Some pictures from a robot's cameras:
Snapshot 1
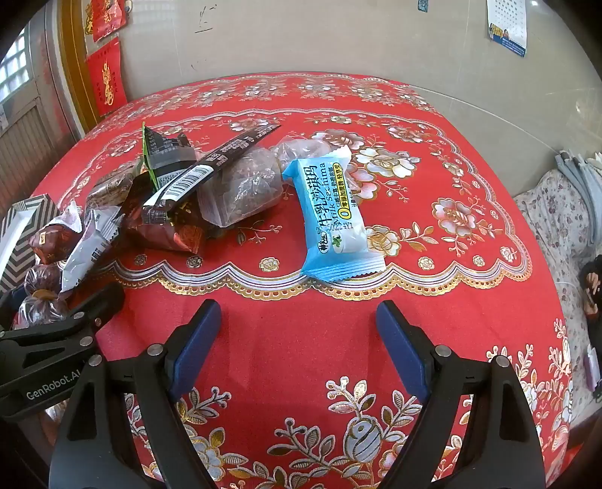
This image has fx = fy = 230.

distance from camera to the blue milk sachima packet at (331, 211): 5 inches
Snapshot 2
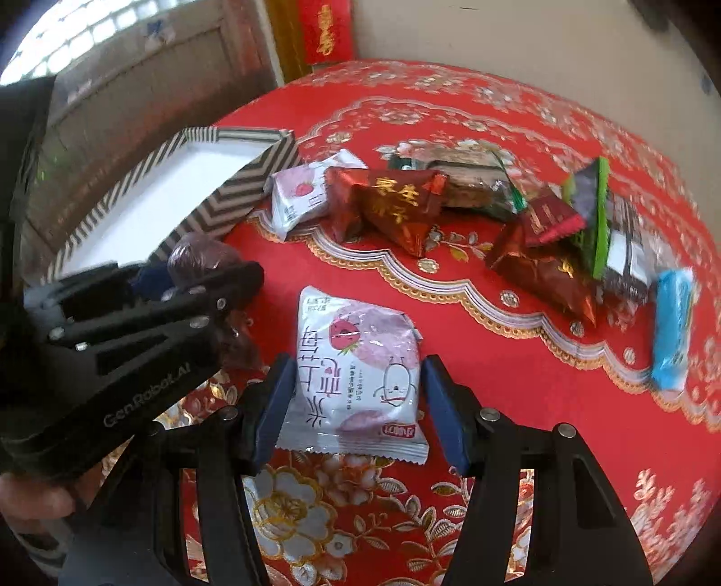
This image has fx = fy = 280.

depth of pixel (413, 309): 6 inches
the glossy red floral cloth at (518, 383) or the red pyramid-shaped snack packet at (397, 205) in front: The glossy red floral cloth
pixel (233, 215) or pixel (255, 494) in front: Pixel (255, 494)
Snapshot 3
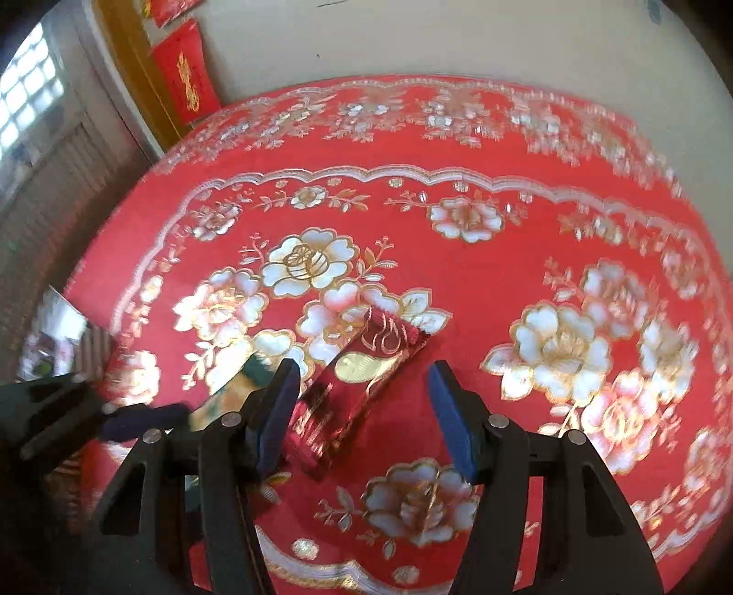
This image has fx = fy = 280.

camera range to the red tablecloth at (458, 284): 6 inches
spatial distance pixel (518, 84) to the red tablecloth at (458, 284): 17 inches
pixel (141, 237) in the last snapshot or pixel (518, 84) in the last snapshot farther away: Pixel (518, 84) in the last snapshot
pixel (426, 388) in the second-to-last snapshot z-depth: 4 inches
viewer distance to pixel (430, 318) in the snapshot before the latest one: 6 inches
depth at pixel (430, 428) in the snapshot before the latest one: 4 inches
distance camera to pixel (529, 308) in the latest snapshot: 5 inches
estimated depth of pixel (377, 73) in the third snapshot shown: 15 inches
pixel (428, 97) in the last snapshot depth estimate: 11 inches
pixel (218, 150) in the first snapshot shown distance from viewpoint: 5 inches
